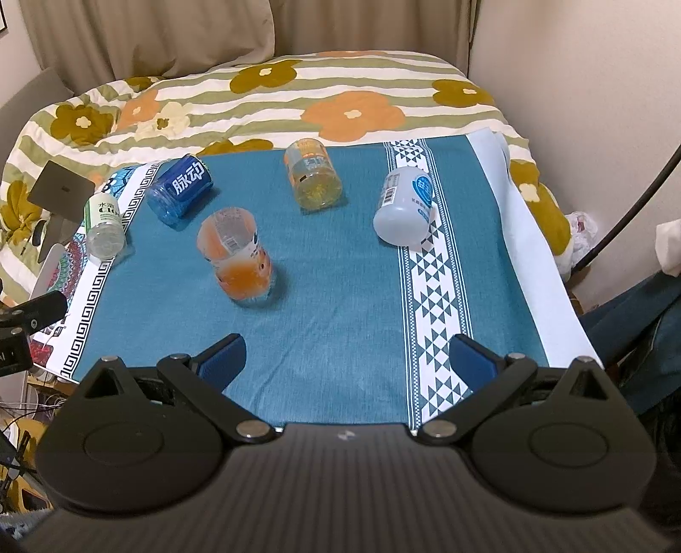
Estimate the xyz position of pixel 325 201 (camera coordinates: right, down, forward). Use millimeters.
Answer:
(-24, -77, 383)

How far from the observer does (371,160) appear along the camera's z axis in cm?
44.2

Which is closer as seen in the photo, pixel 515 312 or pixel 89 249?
pixel 515 312

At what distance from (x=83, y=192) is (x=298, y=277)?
0.88m

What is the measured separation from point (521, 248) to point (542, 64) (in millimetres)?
846

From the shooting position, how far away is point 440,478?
0.140 feet

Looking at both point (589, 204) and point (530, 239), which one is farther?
point (589, 204)

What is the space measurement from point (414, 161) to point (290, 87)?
72.0 centimetres

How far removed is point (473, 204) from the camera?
1.269 ft

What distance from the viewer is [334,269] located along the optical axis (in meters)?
0.34

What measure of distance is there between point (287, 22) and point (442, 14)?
704 millimetres

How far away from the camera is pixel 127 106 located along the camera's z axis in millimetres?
1040

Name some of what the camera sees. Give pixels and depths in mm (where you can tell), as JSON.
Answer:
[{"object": "white cup", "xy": [404, 206], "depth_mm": 312}, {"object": "yellow cup", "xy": [313, 175], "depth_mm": 347}, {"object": "green-labelled clear cup", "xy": [102, 223]}, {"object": "black cable", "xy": [640, 203]}, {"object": "blue cup", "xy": [181, 189], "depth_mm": 365}]

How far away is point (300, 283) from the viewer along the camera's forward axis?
335mm

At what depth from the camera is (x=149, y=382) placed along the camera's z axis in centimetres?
7.6

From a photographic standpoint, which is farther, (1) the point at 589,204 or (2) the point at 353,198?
(1) the point at 589,204

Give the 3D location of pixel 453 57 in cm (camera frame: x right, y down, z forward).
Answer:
(50.8, -96.6, 119.0)

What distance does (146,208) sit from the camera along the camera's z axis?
16.39 inches
